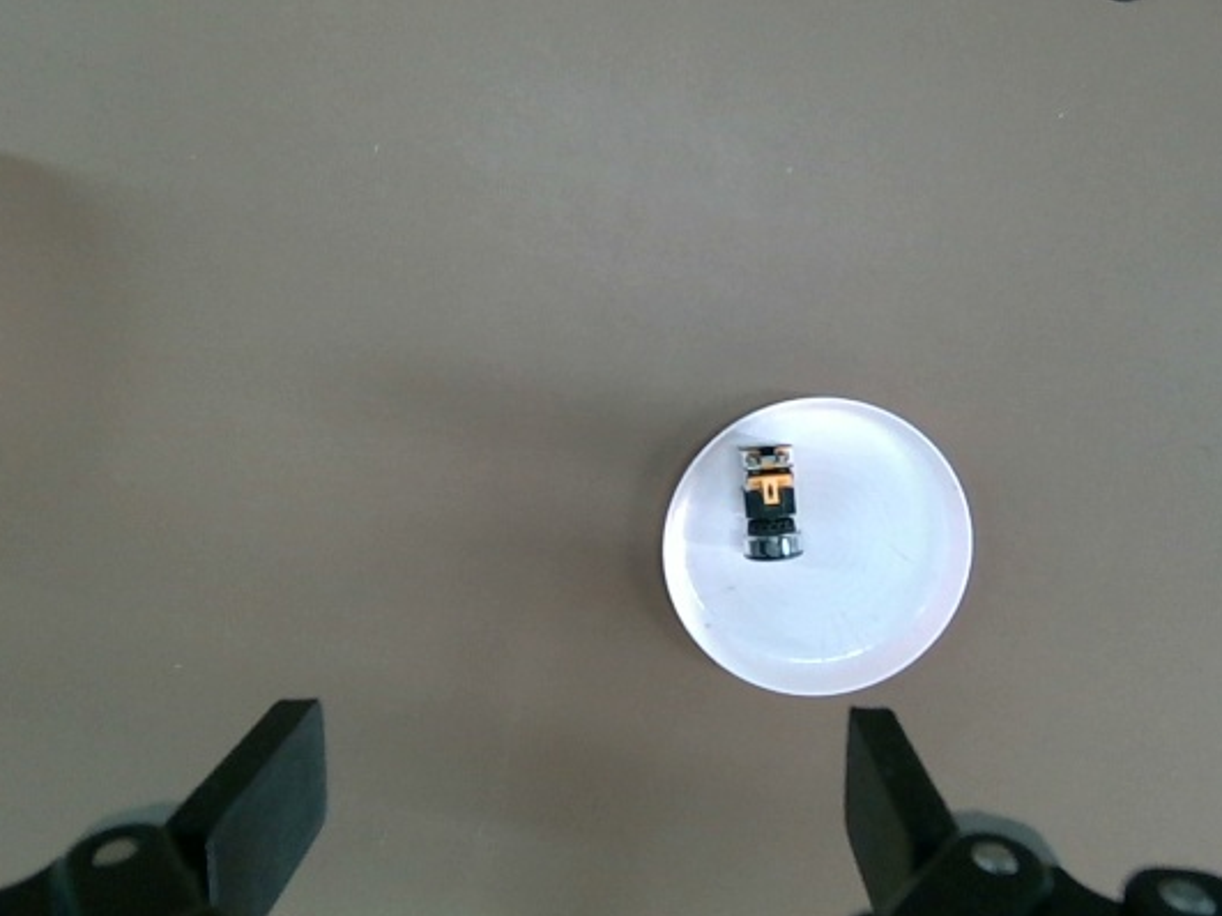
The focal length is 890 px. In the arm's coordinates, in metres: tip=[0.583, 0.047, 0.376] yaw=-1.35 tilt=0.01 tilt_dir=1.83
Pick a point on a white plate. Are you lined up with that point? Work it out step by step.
White plate: pixel (834, 620)
Where the gripper would land: (637, 429)
Error right in the image: about 0.122 m
Error up in the image: about -0.121 m
Image right, in the arm's axes = (cos(yaw), sin(yaw)) = (cos(-1.35), sin(-1.35)) = (0.219, -0.976)
Image up, in the arm's axes = (-sin(yaw), cos(yaw)) = (0.976, 0.219)
Move = error right * image right + error up * image up = 0.122 * (0.219, -0.976) + (-0.121) * (0.976, 0.219) = (-0.091, -0.146) m
Goal = tip + move = (0.583, 0.047) + (-0.091, -0.146) = (0.492, -0.099) m
Length of the move = sqrt((-0.091)^2 + (-0.146)^2) = 0.172 m
Lined up (within 0.02 m)? 0.172 >= 0.02, so no
